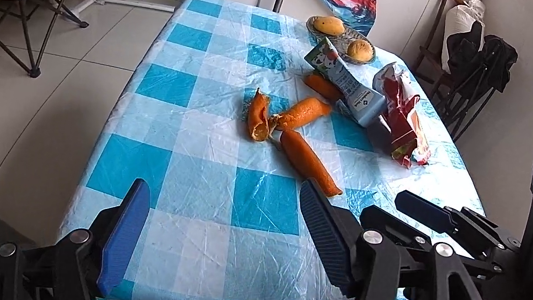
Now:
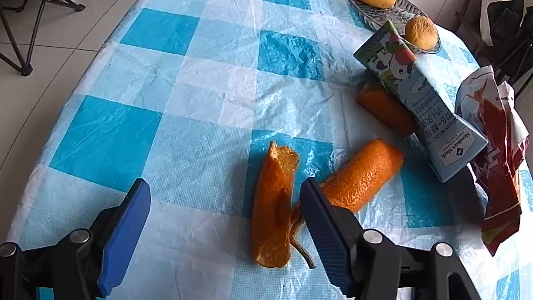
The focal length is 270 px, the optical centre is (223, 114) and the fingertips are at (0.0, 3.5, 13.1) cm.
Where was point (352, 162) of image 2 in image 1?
[298, 103]
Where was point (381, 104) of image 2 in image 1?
[318, 83]
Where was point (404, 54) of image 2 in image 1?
[332, 54]
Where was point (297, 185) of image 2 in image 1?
[269, 113]
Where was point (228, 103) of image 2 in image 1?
[231, 76]
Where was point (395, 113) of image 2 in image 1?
[328, 88]
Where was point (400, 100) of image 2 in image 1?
[329, 79]
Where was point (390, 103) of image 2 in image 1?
[324, 83]
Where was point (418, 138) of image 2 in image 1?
[343, 102]
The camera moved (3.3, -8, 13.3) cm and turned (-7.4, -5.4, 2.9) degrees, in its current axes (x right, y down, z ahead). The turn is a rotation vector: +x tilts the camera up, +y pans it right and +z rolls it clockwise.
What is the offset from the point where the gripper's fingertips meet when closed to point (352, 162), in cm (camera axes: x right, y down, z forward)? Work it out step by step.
In image 1: (298, 103)
Lens distortion: large, but it has little effect on this depth
Corrected for the turn = (298, 103) rotated by (7.4, 5.4, -2.9) degrees = (326, 62)
Disparity in y = 62 − 162 = -100 px
Pixels from centre = 62 − 114 = -52 px
Depth = (focal length × move down − pixels from centre × move ahead) ÷ disparity = (270 × (-8) − (-52) × 13.3) ÷ (-100) = (-2160 − (-691.6)) ÷ (-100) = -1468.4 ÷ (-100) = 14.7 cm
Right of the camera ≈ 7.8 cm
Down from the camera ≈ 2.9 cm
Offset = (right, down, depth) − fingertips = (7.8, 2.9, 14.7) − (0.0, 3.5, 13.1) = (7.8, -0.6, 1.6) cm
Between the fingers? no
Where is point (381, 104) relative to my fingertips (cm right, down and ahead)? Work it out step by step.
In image 1: (318, 83)
Lens distortion: large, but it has little effect on this depth
Corrected for the turn = (318, 83) rotated by (7.4, 5.4, -2.9) degrees = (348, 39)
Disparity in y = 39 − 104 = -65 px
Pixels from centre = 39 − 114 = -75 px
Depth = (focal length × move down − pixels from centre × move ahead) ÷ disparity = (270 × (-8) − (-75) × 13.3) ÷ (-65) = (-2160 − (-997.5)) ÷ (-65) = -1162.5 ÷ (-65) = 17.9 cm
Right of the camera ≈ 12.0 cm
Down from the camera ≈ -0.7 cm
Offset = (right, down, depth) − fingertips = (12.0, -0.7, 17.9) − (0.0, 3.5, 13.1) = (12.0, -4.2, 4.8) cm
Between the fingers? no
